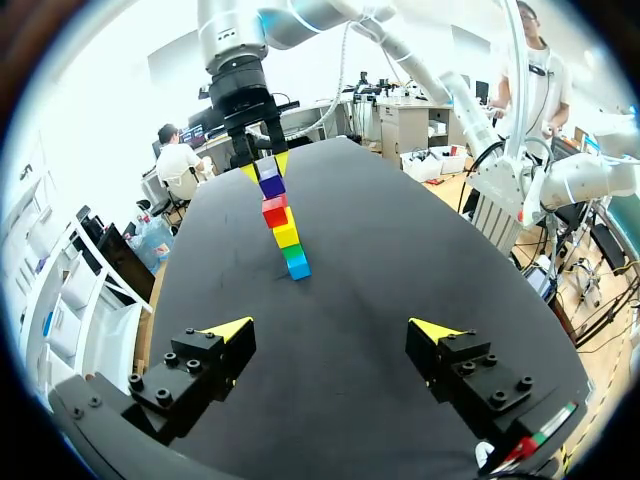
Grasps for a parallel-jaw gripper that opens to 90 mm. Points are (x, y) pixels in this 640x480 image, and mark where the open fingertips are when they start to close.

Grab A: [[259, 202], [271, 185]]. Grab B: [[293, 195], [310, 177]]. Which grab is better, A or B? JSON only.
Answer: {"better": "A", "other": "finger_hits_object"}

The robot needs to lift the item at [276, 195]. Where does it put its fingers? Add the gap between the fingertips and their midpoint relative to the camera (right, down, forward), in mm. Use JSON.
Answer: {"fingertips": [[251, 202], [294, 183]], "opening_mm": 69, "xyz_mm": [-83, -75, 290]}

